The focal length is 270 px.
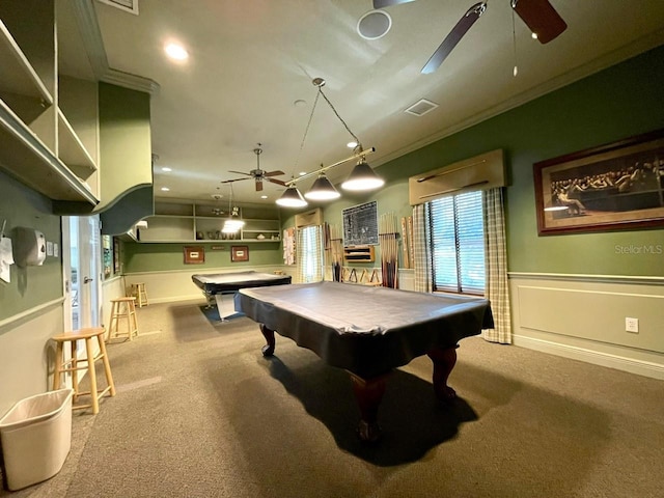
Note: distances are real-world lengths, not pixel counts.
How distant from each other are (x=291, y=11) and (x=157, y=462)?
2.99 m

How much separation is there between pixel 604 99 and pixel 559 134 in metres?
0.40

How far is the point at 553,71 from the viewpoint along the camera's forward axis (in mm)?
2660

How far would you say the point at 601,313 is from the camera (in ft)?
8.53

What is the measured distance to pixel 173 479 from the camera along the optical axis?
1.42 metres

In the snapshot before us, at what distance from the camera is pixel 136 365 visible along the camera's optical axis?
2.95 metres

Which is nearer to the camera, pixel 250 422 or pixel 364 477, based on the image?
pixel 364 477

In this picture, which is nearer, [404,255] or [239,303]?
[239,303]

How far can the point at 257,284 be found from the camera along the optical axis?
4535mm

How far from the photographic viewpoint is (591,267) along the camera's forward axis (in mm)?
2658

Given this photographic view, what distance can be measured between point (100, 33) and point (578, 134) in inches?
168

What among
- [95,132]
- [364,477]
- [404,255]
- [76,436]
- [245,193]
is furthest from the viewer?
[245,193]

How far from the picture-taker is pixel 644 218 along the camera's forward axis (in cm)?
233

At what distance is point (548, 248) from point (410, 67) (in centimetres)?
239

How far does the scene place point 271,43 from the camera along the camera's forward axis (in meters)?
2.16

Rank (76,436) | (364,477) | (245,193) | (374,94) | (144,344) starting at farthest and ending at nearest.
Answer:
(245,193) → (144,344) → (374,94) → (76,436) → (364,477)

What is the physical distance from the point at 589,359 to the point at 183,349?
4.51 m

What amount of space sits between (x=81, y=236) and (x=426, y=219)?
15.4 ft

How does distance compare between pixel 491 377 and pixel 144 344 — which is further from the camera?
pixel 144 344

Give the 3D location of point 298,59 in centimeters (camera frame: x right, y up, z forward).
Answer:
(-29, 165, 235)

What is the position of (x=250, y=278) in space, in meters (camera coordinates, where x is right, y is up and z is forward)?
(-1.58, -0.57, 5.24)

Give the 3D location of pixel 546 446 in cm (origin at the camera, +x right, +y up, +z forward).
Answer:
(126, -116, 158)

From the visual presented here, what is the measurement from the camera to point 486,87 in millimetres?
2893
